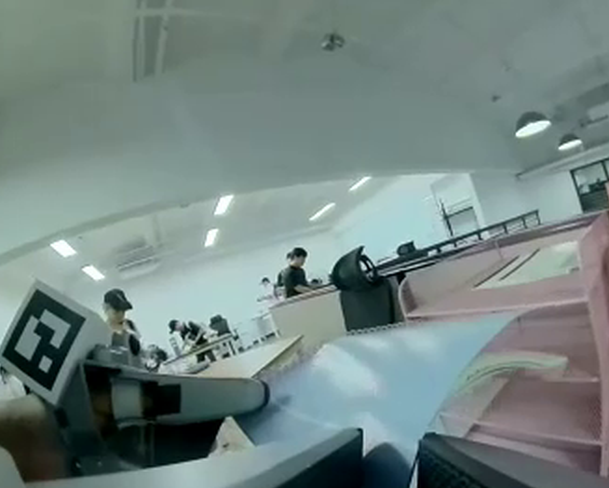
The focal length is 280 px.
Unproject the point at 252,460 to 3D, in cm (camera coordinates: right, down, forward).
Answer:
(-2.0, 6.4, 7.3)

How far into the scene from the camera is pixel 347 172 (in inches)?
126.46

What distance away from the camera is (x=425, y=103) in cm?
377.6

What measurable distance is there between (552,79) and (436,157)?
7.897 feet

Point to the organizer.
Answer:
(542, 369)

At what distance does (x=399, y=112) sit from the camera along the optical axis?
3.58 meters

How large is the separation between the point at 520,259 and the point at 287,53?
3.35 meters

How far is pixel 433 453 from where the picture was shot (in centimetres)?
6.6

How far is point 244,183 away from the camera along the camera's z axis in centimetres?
274.7

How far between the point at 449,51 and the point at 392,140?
4.516 feet

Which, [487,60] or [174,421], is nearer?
[174,421]

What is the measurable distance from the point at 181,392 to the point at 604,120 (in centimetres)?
686.4

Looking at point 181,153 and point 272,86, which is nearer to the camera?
point 181,153

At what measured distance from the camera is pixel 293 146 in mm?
2976

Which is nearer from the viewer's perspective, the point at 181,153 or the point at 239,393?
the point at 239,393

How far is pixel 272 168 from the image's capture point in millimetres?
2872

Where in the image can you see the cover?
(371, 369)

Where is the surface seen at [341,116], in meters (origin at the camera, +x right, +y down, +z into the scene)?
(0.373, -1.489, 3.232)

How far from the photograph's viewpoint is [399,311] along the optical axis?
990 millimetres
